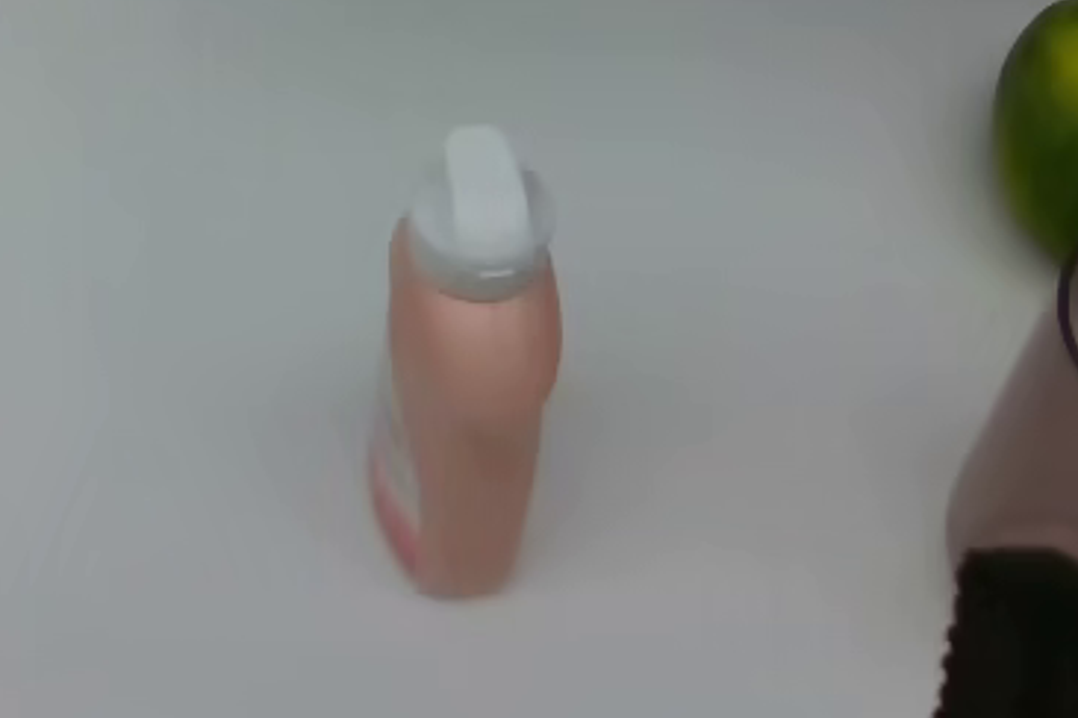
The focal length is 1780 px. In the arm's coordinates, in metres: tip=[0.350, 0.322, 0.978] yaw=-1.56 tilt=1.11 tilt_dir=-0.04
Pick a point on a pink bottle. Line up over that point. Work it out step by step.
Pink bottle: pixel (469, 375)
Where the gripper would land: below the image
Offset right in the image: about 0.044 m
Offset up in the image: about 0.135 m
Image right, in the arm's axes = (cos(yaw), sin(yaw)) = (cos(-1.56), sin(-1.56)) = (0.011, -1.000)
Image up, in the arm's axes = (-sin(yaw), cos(yaw)) = (1.000, 0.011)
Move = offset right * image right + offset up * image up = 0.044 * (0.011, -1.000) + 0.135 * (1.000, 0.011) = (0.135, -0.043) m
Goal = tip + move = (0.350, 0.322) + (0.135, -0.043) = (0.485, 0.279) m
Length of the move = sqrt(0.135^2 + (-0.043)^2) = 0.142 m
Lined up already (within 0.02 m)? 0.142 >= 0.02, so no
